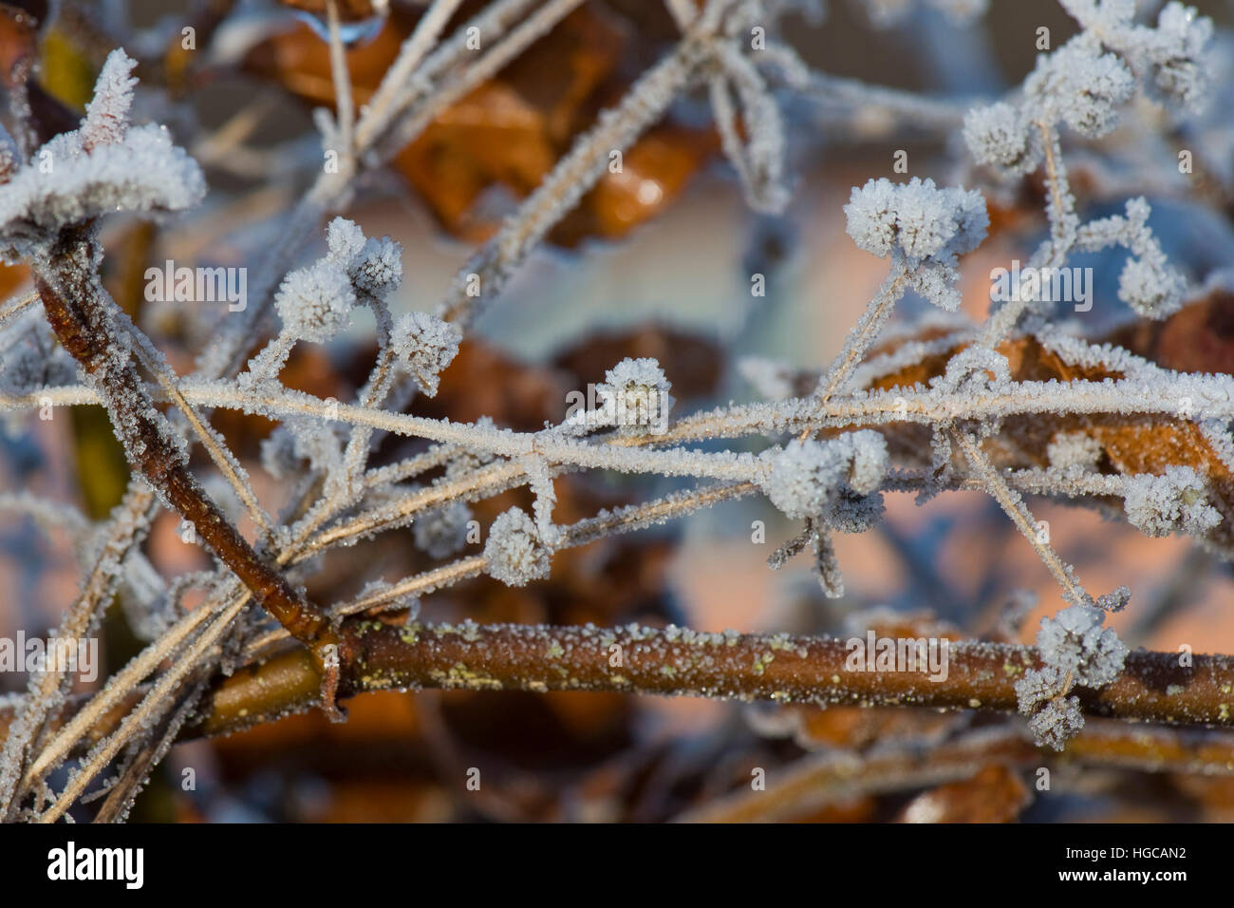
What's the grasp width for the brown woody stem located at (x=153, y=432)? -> ~0.4 centimetres.
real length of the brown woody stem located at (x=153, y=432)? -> ~4.4 centimetres.
